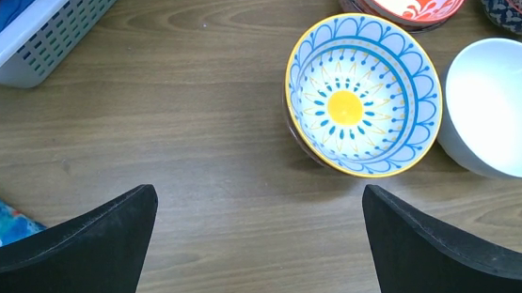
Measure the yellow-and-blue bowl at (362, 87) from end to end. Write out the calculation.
True span ≈ 12.1 cm
Opposite edges: (363, 14), (363, 176)
Span in the image = 176 - 14 = 162 px
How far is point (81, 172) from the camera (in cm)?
29.4
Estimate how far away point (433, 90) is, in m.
0.277
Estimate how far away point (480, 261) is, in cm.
7.3
